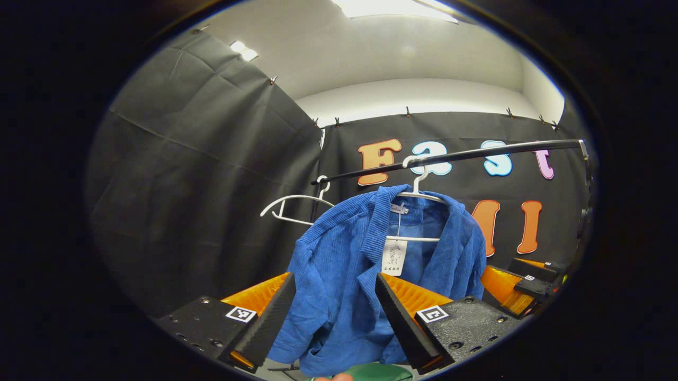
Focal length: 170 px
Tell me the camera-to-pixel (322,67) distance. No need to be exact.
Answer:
165 cm.
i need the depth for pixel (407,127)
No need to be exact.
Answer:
92 cm.
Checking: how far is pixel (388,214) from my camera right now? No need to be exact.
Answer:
27 cm.
